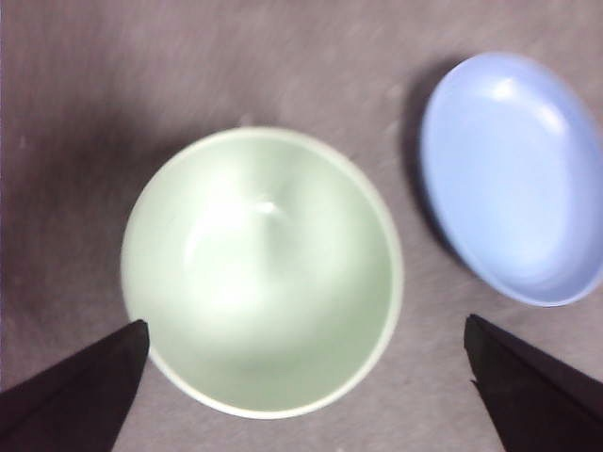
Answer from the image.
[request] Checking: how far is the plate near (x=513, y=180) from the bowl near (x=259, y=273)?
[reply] 8.8 inches
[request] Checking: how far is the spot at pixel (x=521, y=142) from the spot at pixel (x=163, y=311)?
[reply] 12.1 inches
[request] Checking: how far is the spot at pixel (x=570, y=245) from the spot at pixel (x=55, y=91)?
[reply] 15.0 inches
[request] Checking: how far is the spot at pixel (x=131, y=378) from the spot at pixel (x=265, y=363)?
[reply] 4.8 inches
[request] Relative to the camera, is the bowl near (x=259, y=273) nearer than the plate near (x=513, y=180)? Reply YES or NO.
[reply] YES
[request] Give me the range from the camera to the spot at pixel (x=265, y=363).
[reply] 9.0 inches
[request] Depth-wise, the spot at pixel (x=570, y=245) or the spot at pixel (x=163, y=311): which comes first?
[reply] The spot at pixel (x=163, y=311)
